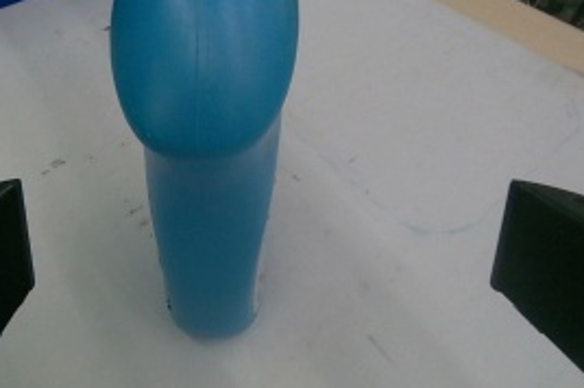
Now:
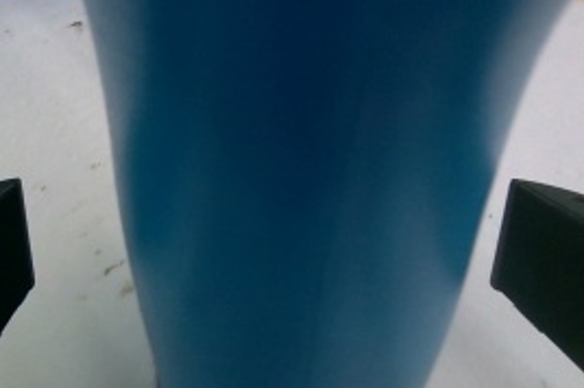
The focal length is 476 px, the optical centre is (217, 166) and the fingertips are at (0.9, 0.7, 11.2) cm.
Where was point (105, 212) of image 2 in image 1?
[131, 175]
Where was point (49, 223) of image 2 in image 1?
[94, 181]
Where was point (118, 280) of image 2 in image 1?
[139, 216]
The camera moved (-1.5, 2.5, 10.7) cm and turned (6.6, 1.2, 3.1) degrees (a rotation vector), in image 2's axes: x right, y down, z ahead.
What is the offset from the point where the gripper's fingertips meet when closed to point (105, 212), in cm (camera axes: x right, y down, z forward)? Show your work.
Same point in image 1: (131, 175)
Lens distortion: small, but the point shifts too little to triangulate reliably
Depth by eye ≈ 18.2 cm
Right of the camera = (x - centre x) × depth / focal length = (105 - 217) × 18.2 / 476 = -4.3 cm
Down from the camera = (y - centre y) × depth / focal length = (212 - 166) × 18.2 / 476 = 1.8 cm
Offset = (right, down, depth) - fingertips = (-4.3, 1.8, 18.2) - (0.9, 0.7, 11.2) = (-5.2, 1.1, 7.0) cm
Between the fingers? no
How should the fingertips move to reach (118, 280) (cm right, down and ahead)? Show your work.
Same point in image 1: (139, 216)
Lens distortion: small, but the point shifts too little to triangulate reliably
Depth by eye ≈ 16.0 cm
Right of the camera = (x - centre x) × depth / focal length = (118 - 217) × 16.0 / 476 = -3.3 cm
Down from the camera = (y - centre y) × depth / focal length = (280 - 166) × 16.0 / 476 = 3.8 cm
Offset = (right, down, depth) - fingertips = (-3.3, 3.8, 16.0) - (0.9, 0.7, 11.2) = (-4.2, 3.1, 4.8) cm
Between the fingers? no
